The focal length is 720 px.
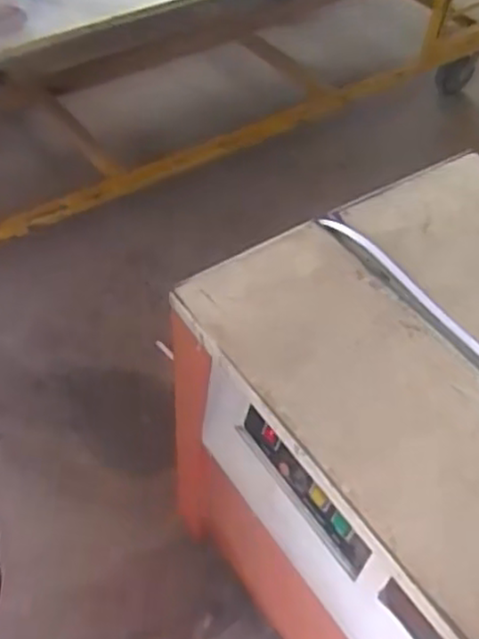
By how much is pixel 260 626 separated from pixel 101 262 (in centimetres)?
94.7

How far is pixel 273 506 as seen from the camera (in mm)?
963

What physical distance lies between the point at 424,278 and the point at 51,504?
922 mm

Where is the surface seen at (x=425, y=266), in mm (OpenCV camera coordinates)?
(252, -72, 987)

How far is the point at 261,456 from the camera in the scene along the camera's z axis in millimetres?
962

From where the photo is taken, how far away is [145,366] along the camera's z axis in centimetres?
178.9

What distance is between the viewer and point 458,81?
2439 mm

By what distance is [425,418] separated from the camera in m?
0.847

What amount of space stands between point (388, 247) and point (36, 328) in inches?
39.94

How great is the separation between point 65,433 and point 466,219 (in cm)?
94.3

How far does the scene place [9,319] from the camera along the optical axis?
1.721 metres

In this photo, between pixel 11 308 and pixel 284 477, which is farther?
pixel 11 308

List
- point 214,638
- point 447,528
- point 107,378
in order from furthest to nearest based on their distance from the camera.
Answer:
point 107,378, point 214,638, point 447,528

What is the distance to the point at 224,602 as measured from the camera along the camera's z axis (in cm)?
134.0

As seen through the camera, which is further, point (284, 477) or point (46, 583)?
point (46, 583)

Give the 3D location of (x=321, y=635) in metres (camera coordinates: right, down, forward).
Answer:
(0.149, 0.574, 1.304)

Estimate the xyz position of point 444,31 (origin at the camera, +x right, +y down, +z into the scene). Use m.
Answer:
(0.658, -0.924, 2.343)

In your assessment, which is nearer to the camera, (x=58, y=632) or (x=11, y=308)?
(x=58, y=632)

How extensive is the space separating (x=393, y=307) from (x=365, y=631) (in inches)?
15.97

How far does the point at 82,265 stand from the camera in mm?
1796

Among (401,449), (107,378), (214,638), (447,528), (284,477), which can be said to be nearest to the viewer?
(447,528)

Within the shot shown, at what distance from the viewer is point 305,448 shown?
0.787 m

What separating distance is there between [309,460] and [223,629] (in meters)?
0.682
